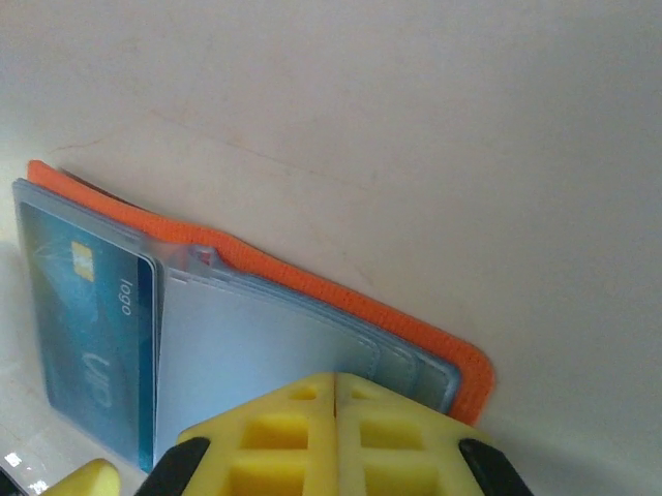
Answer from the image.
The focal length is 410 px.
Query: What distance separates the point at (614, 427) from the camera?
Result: About 7.2 cm from the camera.
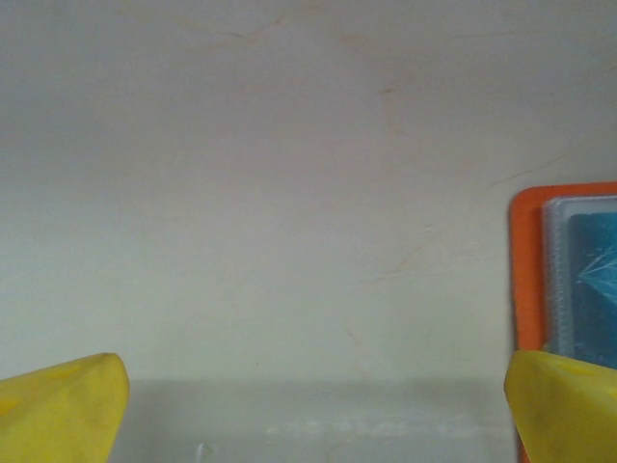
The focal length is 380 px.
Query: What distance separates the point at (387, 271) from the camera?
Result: About 12.1 cm from the camera.
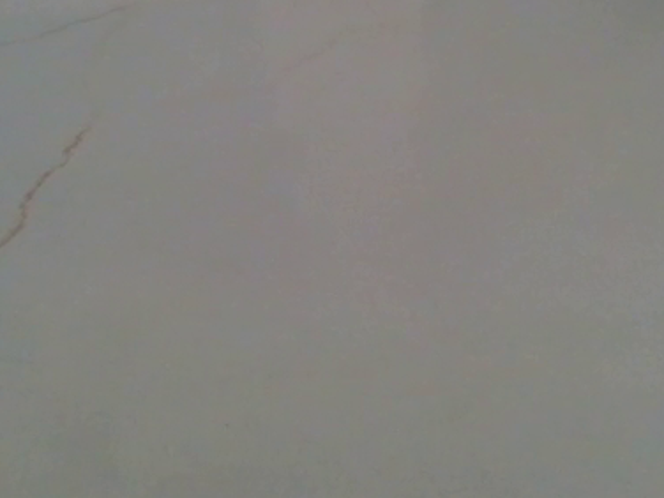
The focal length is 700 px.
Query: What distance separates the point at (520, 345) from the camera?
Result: About 17.0 cm from the camera.
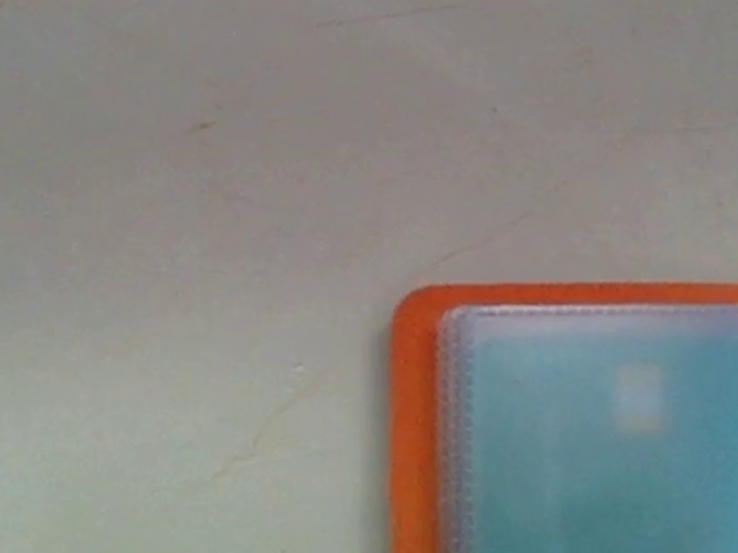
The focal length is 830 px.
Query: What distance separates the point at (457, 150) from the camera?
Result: About 14.8 cm from the camera.
